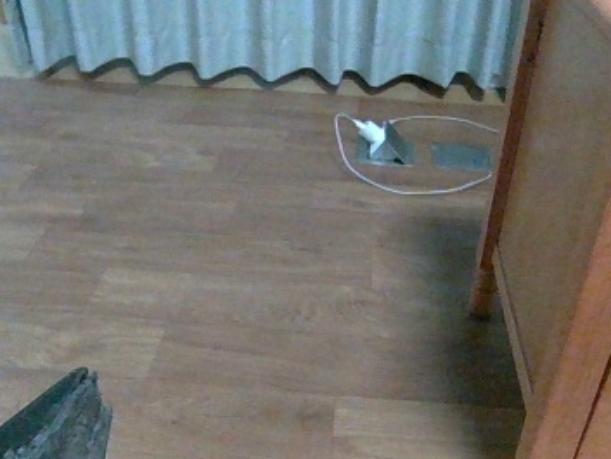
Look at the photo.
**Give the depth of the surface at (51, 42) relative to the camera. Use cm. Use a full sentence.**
The camera sees the surface at (51, 42) at a depth of 176.8 centimeters.

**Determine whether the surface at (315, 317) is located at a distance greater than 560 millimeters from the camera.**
yes

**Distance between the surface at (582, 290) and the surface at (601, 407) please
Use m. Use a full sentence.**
The distance separating the surface at (582, 290) and the surface at (601, 407) is roughly 0.126 meters.

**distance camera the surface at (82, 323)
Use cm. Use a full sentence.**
Relative to the camera, the surface at (82, 323) sits at a depth of 97.3 centimeters.

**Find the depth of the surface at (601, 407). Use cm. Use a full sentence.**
The surface at (601, 407) lies at roughly 55.9 centimeters from the camera.

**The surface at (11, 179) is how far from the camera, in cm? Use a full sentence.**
Looking through the camera, the surface at (11, 179) is about 133.7 centimeters away.

